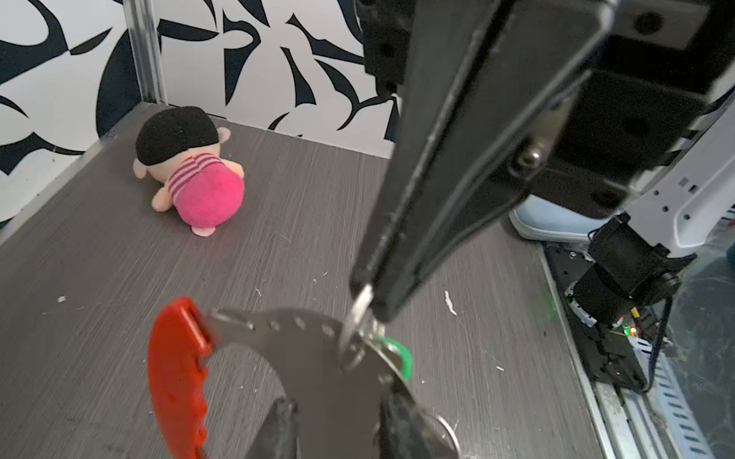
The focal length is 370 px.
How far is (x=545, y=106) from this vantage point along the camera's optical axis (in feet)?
0.29

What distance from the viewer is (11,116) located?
433mm

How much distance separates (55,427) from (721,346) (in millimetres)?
801

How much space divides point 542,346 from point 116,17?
0.80m

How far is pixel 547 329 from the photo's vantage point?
52.1 centimetres

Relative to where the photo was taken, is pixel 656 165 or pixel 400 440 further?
pixel 656 165

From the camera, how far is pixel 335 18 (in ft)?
2.00

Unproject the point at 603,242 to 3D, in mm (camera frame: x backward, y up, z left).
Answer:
(-472, -13, -277)

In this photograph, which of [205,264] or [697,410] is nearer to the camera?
[205,264]

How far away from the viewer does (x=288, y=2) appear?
59.7 cm

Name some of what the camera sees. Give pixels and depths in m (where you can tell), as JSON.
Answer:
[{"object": "keyring", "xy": [356, 322]}, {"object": "pink plush doll", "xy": [198, 177], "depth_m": 0.467}]

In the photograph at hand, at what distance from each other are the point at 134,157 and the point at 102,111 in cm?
12.4

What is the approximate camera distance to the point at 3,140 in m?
0.43

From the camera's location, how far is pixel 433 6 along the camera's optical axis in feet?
0.31

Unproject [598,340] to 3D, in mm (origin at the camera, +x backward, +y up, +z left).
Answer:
(-512, -130, -290)

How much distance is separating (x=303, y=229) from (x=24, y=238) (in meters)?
0.35

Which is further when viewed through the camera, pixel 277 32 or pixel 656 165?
pixel 277 32

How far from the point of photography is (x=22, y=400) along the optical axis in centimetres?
32.5
